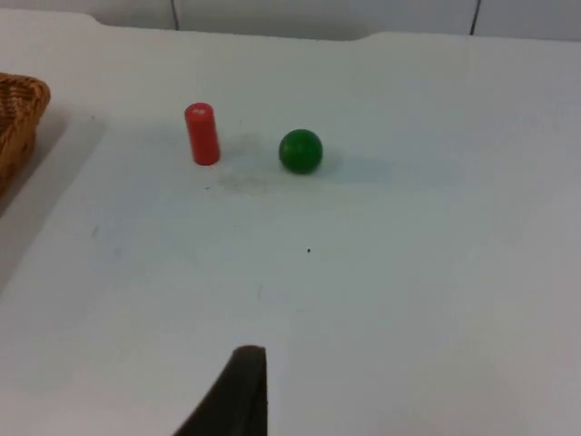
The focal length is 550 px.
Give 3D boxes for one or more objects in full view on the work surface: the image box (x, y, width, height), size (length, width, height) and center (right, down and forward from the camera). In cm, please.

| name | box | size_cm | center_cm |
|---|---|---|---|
| green ball | [279, 129, 44, 45] | [4.0, 3.1, 3.9] | [1.0, -6.0, 55.4] |

